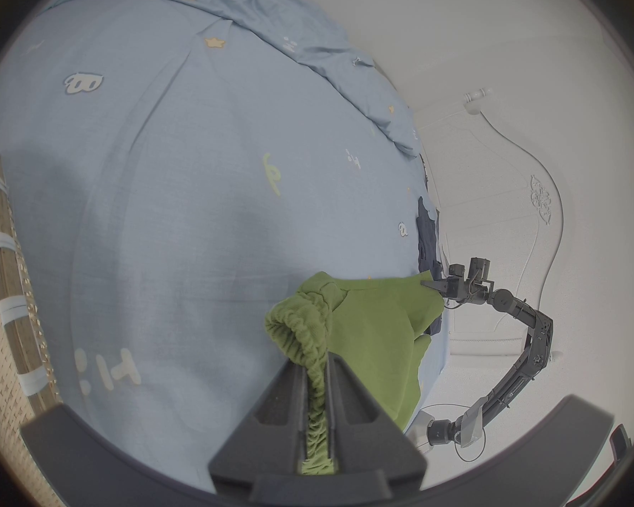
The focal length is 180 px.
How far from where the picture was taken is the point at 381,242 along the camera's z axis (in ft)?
1.154

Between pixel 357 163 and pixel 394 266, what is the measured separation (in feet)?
0.745

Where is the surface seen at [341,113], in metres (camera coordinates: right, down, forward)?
(0.053, -0.301, 0.341)

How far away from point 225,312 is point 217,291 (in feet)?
0.059

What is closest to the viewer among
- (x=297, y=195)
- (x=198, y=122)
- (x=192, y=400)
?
(x=192, y=400)

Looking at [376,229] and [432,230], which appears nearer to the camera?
[376,229]

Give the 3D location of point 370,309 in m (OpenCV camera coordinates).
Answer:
(0.075, 0.078, 0.247)

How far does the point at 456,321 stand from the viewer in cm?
73.3

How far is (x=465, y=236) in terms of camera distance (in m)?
0.745

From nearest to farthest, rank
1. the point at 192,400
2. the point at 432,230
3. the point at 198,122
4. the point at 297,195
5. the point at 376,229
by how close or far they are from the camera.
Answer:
the point at 192,400
the point at 198,122
the point at 297,195
the point at 376,229
the point at 432,230

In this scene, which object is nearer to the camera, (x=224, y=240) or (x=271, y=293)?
(x=224, y=240)

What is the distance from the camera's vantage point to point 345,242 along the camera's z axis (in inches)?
10.47

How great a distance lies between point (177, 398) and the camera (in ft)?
0.310

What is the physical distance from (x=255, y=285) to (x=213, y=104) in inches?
7.75

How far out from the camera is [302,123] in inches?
9.63

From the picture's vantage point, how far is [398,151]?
1.951 ft

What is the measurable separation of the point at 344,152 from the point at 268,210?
0.216m

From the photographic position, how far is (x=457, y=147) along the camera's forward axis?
0.771 m

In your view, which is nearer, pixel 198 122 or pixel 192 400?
pixel 192 400

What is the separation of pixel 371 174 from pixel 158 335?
16.80 inches

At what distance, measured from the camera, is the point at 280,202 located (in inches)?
7.69

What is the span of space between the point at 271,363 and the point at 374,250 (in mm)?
250

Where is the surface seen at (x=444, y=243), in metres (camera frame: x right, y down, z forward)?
(0.645, -0.055, 0.821)
